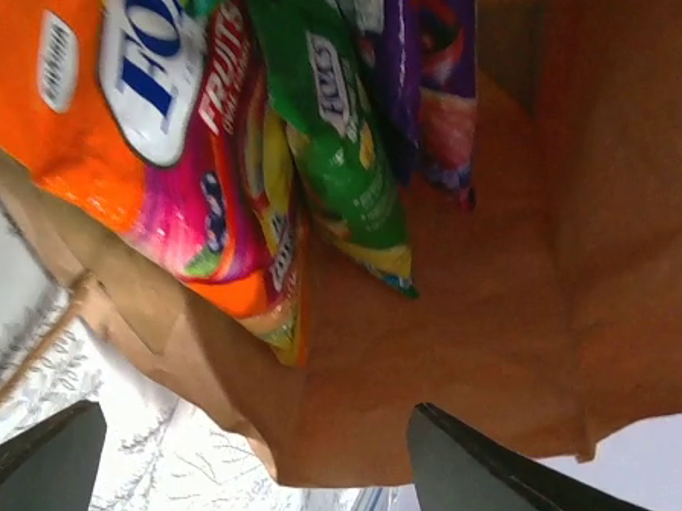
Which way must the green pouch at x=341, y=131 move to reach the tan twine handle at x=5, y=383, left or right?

left

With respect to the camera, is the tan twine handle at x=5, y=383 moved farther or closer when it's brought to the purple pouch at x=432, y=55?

farther

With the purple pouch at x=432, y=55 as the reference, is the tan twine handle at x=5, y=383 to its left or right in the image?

left

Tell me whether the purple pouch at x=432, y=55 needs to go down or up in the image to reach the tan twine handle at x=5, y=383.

down

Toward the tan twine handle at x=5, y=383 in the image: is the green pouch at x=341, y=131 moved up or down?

down

